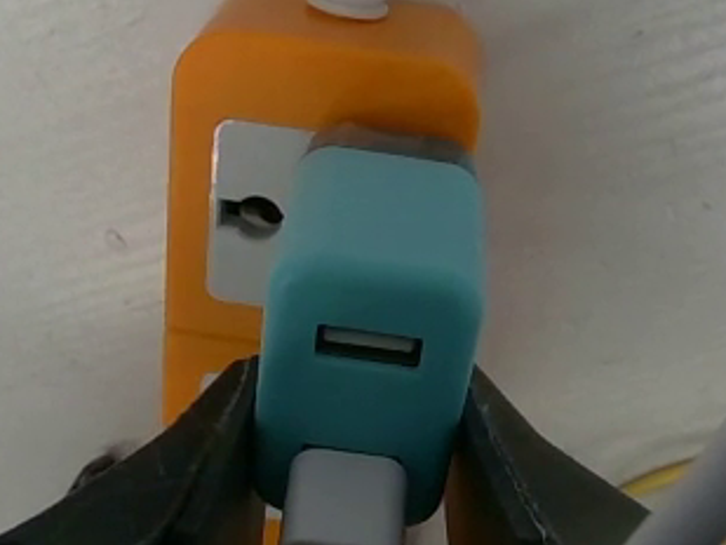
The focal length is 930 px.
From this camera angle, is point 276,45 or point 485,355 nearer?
point 276,45

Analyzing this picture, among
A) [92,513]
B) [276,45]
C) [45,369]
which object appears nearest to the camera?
[92,513]

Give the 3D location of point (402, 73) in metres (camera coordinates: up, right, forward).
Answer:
(0.030, 0.006, 0.139)

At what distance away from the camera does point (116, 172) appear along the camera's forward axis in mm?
191

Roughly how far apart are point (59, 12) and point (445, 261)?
4.07 inches

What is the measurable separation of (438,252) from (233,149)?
1.76 inches

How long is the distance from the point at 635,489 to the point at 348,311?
0.391 feet

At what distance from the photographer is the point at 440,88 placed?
140 mm

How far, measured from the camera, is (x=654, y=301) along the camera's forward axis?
18.7cm

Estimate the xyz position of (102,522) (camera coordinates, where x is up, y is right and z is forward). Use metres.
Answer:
(-0.023, -0.024, 0.083)

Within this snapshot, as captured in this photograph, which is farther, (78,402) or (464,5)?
(78,402)

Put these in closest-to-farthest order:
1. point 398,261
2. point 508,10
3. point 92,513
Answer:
point 92,513
point 398,261
point 508,10

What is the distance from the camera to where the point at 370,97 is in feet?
0.465

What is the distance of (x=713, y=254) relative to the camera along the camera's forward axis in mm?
181

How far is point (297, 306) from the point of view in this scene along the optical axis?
0.117 m

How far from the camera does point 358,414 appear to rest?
12.4 centimetres

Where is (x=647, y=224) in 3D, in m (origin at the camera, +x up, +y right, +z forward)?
(0.009, 0.055, 0.180)

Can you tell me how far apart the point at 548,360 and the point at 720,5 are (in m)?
0.078

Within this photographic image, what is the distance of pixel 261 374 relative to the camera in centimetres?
12.3

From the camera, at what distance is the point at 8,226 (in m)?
0.201

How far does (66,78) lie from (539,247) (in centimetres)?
10.0

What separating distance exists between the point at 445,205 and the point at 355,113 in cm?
2.6

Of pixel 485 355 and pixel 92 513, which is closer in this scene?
pixel 92 513
